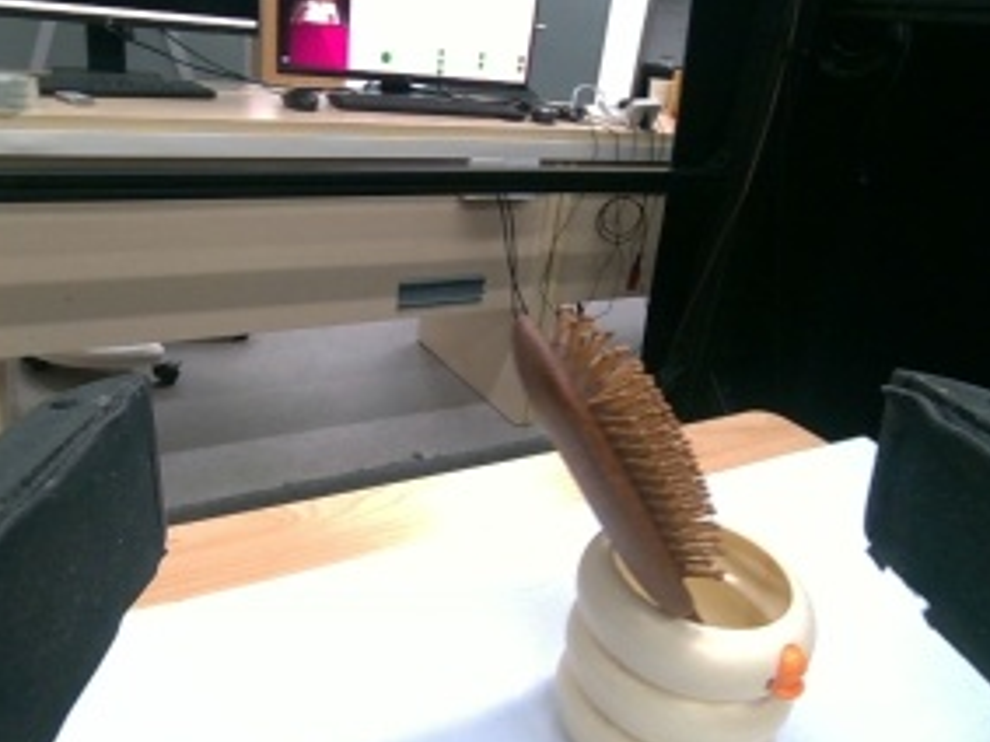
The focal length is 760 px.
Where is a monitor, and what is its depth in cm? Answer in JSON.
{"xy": [407, 15], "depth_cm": 171.2}
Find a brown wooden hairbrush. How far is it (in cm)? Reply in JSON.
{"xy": [603, 411], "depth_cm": 26.2}
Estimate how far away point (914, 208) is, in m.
1.37
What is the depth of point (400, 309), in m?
1.68
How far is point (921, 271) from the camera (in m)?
1.37
